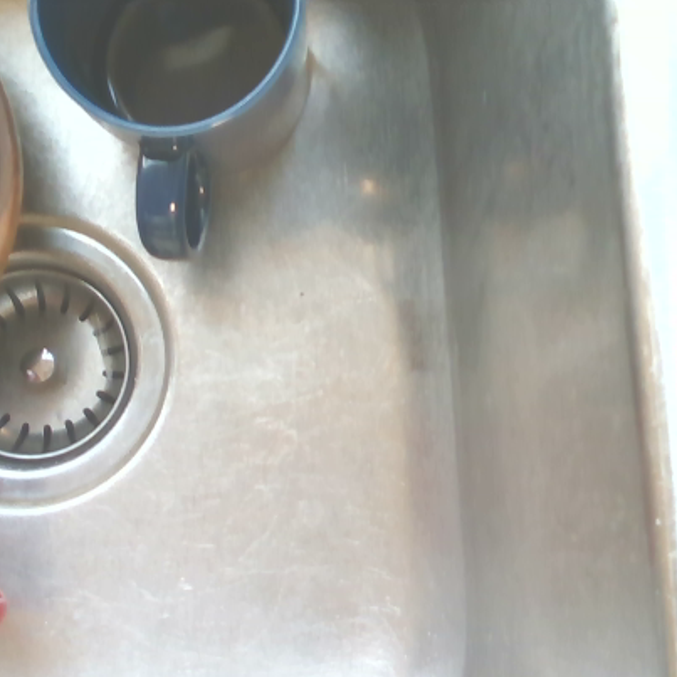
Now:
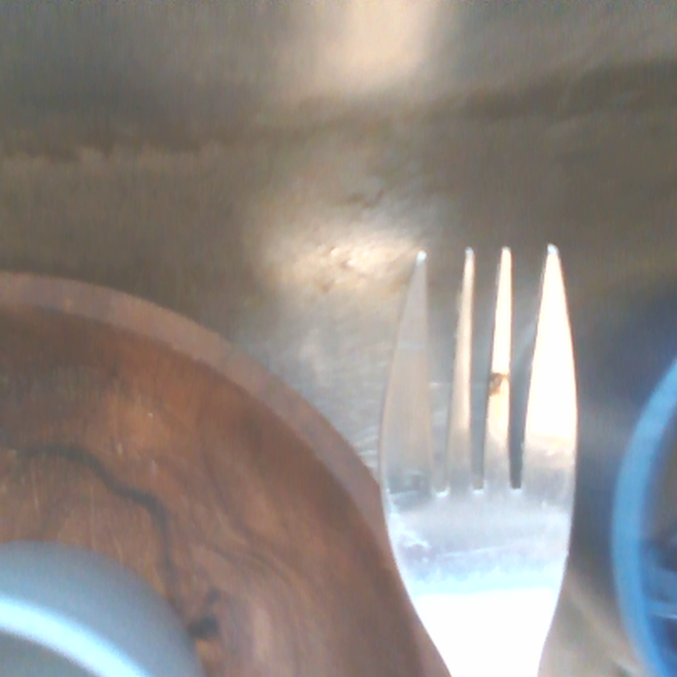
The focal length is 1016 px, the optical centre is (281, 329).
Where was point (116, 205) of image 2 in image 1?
out of view
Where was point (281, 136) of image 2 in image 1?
out of view
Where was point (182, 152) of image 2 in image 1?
out of view
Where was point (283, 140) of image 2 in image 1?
out of view
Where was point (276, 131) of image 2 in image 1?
out of view
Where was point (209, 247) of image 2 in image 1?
out of view
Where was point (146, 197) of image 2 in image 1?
out of view
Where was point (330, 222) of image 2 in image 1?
out of view
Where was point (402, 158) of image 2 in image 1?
out of view
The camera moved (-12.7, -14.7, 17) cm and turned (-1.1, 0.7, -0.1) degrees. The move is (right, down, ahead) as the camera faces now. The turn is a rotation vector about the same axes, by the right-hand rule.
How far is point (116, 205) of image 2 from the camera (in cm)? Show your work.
In image 1: out of view, so can't triangulate
Depth by eye: about 22.3 cm
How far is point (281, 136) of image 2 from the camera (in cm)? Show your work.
In image 1: out of view, so can't triangulate
Depth by eye: about 22.3 cm
